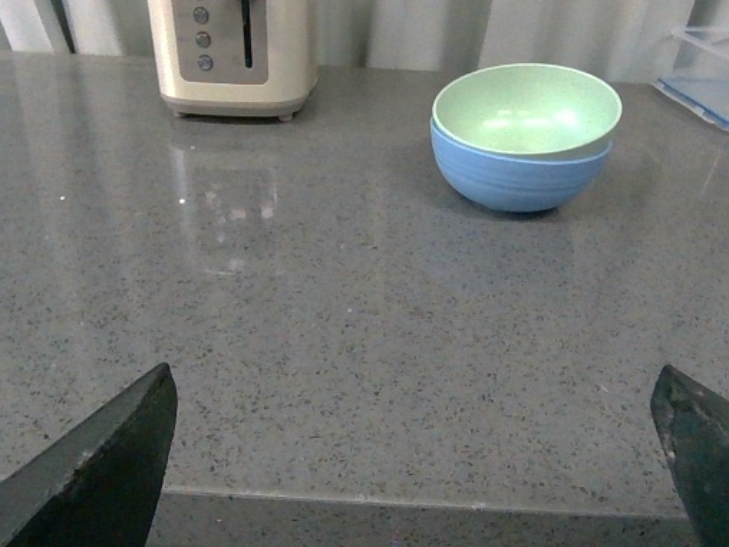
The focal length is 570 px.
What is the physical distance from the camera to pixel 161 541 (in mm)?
238

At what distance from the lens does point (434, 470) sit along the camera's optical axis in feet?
0.779

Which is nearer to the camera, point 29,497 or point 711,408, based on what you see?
point 29,497

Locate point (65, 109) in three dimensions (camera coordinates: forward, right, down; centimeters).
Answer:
(60.2, -32.1, -17.5)

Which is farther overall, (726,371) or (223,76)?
(223,76)

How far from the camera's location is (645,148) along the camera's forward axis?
1.885 ft

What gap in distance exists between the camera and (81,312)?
314 millimetres

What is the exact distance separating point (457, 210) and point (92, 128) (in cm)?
37.4

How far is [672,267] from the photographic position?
14.99 inches

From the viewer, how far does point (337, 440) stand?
24.8 cm

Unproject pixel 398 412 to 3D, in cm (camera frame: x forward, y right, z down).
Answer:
(26.3, 1.5, 6.3)

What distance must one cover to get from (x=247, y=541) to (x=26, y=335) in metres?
0.162

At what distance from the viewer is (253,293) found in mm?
336

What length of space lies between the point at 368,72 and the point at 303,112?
7.92 inches

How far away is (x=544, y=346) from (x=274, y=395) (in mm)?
144

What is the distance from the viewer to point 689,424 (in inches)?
3.58

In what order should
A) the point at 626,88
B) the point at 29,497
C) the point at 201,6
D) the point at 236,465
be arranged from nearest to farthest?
the point at 29,497 → the point at 236,465 → the point at 201,6 → the point at 626,88

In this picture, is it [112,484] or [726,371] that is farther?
[726,371]

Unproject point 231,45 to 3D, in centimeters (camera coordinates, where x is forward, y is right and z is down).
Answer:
(51.5, -12.1, -20.8)

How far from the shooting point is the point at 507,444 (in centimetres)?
25.0

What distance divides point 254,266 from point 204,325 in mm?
64

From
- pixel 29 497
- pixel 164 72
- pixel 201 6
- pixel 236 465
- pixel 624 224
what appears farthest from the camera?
pixel 164 72

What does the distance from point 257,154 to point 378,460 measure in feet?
1.148
